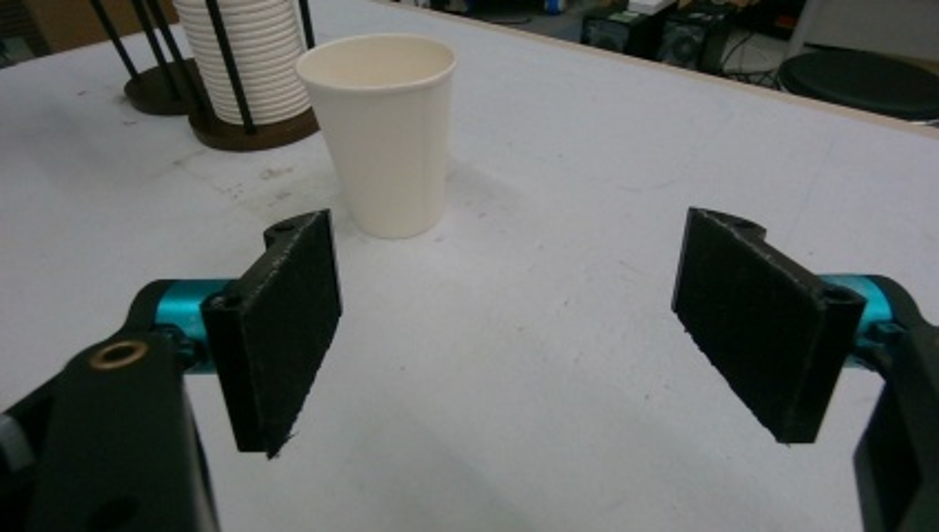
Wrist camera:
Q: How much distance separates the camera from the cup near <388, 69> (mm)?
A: Around 258 millimetres
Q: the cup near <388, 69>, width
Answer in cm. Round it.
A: Around 6 centimetres
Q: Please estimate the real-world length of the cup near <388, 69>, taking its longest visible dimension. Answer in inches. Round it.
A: Around 4 inches
